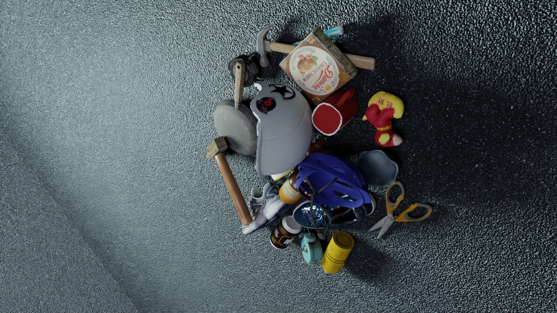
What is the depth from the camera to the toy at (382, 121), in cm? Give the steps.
Opposite edges: (383, 91), (383, 147)
Real size parallel to the image plane ≈ 13.7 cm
Size in pixels = 147 − 91 = 56 px
Focal length ≈ 400 px
Distance from the camera = focal length × real size ÷ size in pixels = 400 × 13.7 ÷ 56 = 97.9 cm
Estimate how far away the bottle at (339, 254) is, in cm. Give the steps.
Opposite edges: (347, 232), (326, 272)
Real size parallel to the image plane ≈ 14.3 cm
Size in pixels = √((347 − 326)² + (272 − 232)²) = 45 px
Distance from the camera = focal length × real size ÷ size in pixels = 400 × 14.3 ÷ 45 = 127.1 cm
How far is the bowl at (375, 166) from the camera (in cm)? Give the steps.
Opposite edges: (358, 165), (398, 165)
Real size parallel to the image plane ≈ 10.3 cm
Size in pixels = 398 − 358 = 40 px
Distance from the camera = focal length × real size ÷ size in pixels = 400 × 10.3 ÷ 40 = 103.0 cm
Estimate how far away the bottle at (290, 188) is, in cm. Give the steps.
Opposite edges: (292, 173), (292, 204)
Real size parallel to the image plane ≈ 9.4 cm
Size in pixels = 204 − 173 = 31 px
Distance from the camera = focal length × real size ÷ size in pixels = 400 × 9.4 ÷ 31 = 121.3 cm
